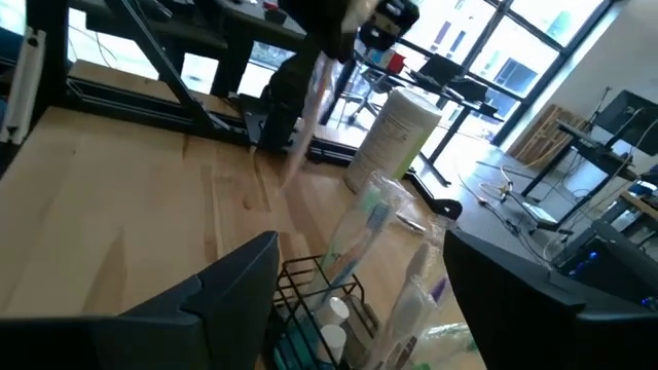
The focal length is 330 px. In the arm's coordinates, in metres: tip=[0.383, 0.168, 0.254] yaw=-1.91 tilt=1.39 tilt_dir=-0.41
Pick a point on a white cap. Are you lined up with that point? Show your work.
White cap: pixel (332, 313)
Spot straight below the gripper: below the image
Error right in the image ≈ 0.053 m
Error up in the image ≈ 0.103 m
Image right, in the arm's axes = (cos(yaw), sin(yaw)) = (cos(-1.91), sin(-1.91)) = (-0.333, -0.943)
Image up, in the arm's axes = (-sin(yaw), cos(yaw)) = (0.943, -0.333)
Move = error right * image right + error up * image up = 0.053 * (-0.333, -0.943) + 0.103 * (0.943, -0.333) = (0.079, -0.084) m
Goal = tip + move = (0.383, 0.168) + (0.079, -0.084) = (0.462, 0.084) m
Distance to move = sqrt(0.079^2 + (-0.084)^2) = 0.115 m
Lined up (within 0.02 m)? 0.115 >= 0.02, so no
